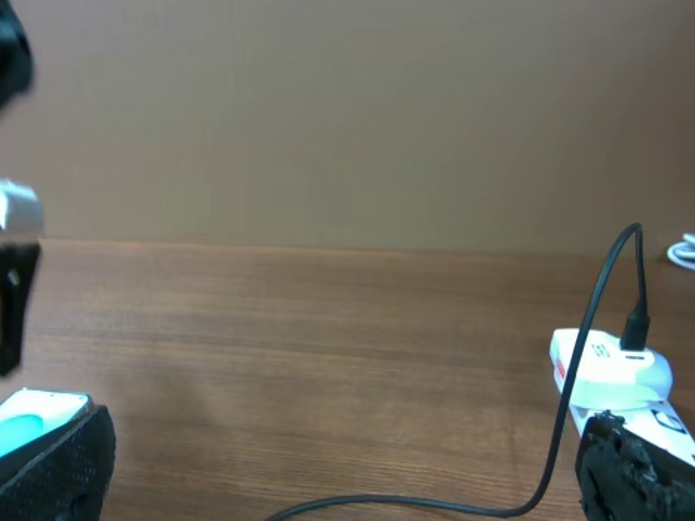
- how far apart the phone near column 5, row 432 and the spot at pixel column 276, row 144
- Estimated: 16.2 inches.
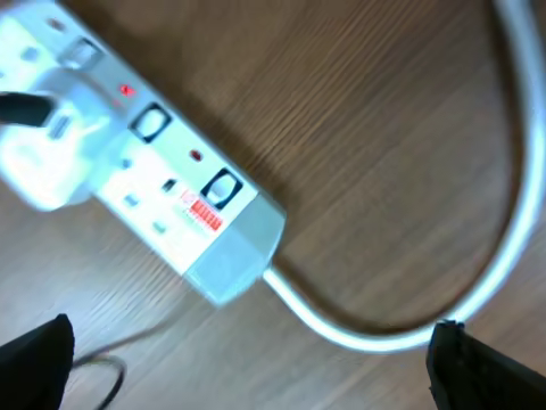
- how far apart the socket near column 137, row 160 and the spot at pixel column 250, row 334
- Estimated: 5.3 inches.
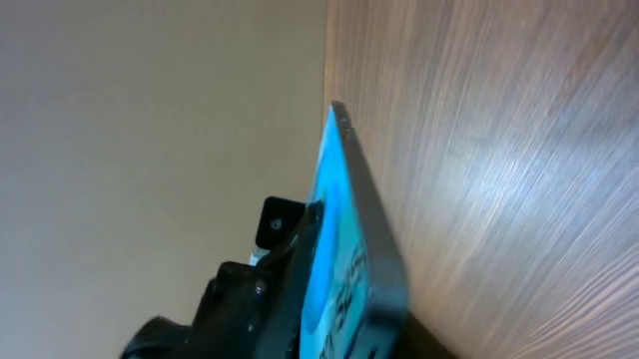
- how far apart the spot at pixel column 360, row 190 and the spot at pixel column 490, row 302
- Estimated: 21.6 inches.
